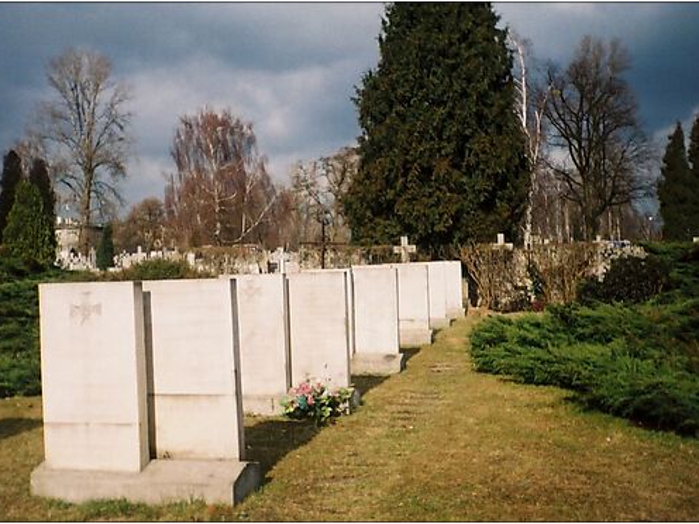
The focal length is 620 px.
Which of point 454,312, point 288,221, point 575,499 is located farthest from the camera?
point 288,221

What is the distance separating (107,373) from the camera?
4.26m

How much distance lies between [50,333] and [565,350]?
5.07 m

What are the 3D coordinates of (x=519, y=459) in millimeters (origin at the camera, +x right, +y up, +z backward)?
(1311, -1528, -4677)

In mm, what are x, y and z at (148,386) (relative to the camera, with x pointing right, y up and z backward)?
(-1444, -900, -4556)

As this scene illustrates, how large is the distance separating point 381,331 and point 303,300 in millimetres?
2485

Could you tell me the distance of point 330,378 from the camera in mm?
7089

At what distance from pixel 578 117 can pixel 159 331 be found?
59.5 ft

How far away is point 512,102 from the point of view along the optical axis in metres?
20.2

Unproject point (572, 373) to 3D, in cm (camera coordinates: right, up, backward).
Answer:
(245, -123, -660)

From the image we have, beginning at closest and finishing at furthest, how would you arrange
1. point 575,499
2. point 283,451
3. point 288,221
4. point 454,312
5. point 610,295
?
point 575,499
point 283,451
point 610,295
point 454,312
point 288,221

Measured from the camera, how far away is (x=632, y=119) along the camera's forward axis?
44.1 ft

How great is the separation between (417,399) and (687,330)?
299cm

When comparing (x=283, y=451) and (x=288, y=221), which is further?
(x=288, y=221)

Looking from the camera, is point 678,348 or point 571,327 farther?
point 571,327

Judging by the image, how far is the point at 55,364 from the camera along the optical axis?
171 inches

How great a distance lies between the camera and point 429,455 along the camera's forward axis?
4.92m

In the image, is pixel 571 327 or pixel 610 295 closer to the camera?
pixel 571 327

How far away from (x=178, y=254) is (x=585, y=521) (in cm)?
1306

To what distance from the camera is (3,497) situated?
418 cm

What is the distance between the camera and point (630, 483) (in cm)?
403

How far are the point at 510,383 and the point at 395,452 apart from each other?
3.06 metres

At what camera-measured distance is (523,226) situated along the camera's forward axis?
21.1 m
